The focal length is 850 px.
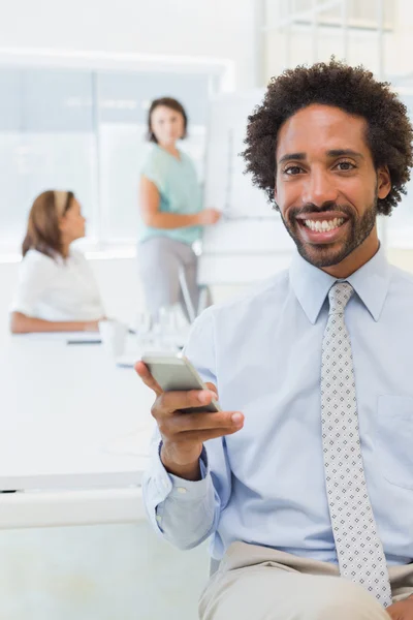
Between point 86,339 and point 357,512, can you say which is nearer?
point 357,512

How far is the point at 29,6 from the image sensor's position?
16.1 feet

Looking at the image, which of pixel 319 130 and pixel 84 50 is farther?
pixel 84 50

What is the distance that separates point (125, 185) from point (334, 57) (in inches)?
202

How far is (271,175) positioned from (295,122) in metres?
0.14

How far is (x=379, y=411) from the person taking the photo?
3.44ft

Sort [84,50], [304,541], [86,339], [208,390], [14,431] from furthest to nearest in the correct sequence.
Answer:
1. [84,50]
2. [86,339]
3. [14,431]
4. [304,541]
5. [208,390]

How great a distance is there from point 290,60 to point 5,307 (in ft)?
7.79

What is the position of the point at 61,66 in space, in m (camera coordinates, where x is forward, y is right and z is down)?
(5.43, -0.93, -1.55)

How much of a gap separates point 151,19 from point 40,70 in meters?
1.27

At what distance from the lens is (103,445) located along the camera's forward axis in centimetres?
137

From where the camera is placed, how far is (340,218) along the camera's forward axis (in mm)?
1081

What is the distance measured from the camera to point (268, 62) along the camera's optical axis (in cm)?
525

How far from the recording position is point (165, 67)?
5.39 m

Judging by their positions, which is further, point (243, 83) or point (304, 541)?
point (243, 83)

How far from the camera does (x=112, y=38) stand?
5094 millimetres

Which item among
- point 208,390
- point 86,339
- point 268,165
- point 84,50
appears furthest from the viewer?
point 84,50

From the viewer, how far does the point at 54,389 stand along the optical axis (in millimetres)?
1904

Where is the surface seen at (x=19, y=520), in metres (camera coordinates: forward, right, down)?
(1.20, -0.26, 0.30)

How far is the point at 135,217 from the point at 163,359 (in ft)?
18.2

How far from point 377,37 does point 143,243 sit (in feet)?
4.28

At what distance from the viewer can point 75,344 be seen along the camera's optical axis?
2752 millimetres

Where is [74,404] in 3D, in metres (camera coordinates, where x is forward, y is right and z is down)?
(1.73, -0.27, 0.19)
